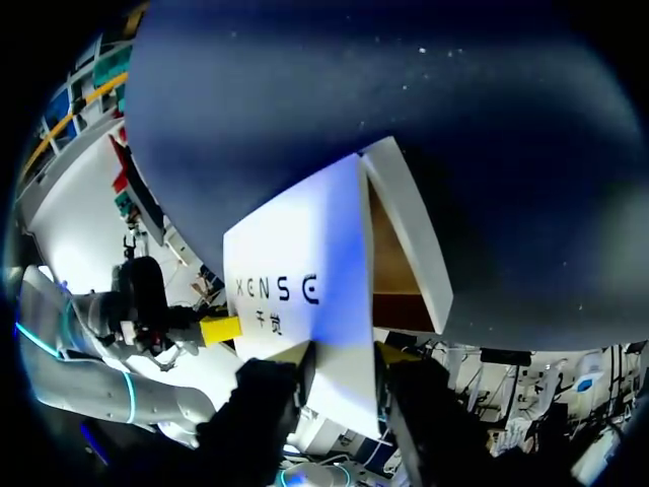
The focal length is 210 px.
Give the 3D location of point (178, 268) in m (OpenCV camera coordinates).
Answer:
(-2.197, 0.112, 2.308)

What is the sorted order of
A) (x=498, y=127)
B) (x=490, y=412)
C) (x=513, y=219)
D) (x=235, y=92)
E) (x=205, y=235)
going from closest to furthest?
(x=498, y=127) < (x=513, y=219) < (x=235, y=92) < (x=205, y=235) < (x=490, y=412)

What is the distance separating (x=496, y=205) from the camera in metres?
0.097

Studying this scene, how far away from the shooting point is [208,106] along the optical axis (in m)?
0.138

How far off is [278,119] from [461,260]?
170 mm

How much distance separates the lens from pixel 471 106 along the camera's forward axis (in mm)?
68

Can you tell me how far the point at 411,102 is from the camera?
8.3cm

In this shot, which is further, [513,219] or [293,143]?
[293,143]

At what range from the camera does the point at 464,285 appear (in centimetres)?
15.3

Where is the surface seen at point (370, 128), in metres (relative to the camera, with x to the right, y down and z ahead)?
(0.018, -0.077, 0.106)

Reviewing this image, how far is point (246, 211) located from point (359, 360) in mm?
216

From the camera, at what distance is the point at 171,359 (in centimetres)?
121.1

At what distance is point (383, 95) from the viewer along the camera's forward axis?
0.087m

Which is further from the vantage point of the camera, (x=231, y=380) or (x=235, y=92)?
(x=231, y=380)

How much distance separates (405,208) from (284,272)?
82mm

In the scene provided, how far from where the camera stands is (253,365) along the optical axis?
0.080 metres

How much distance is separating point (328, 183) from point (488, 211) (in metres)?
0.096

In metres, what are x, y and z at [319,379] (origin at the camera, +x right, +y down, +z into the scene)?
(-0.012, 0.076, 0.119)

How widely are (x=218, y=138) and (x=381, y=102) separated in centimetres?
17.1

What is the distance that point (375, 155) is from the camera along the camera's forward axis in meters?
0.089

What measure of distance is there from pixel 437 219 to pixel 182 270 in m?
3.142

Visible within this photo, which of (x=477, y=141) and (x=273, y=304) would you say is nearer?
(x=477, y=141)

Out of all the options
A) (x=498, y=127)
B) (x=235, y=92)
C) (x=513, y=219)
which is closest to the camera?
(x=498, y=127)
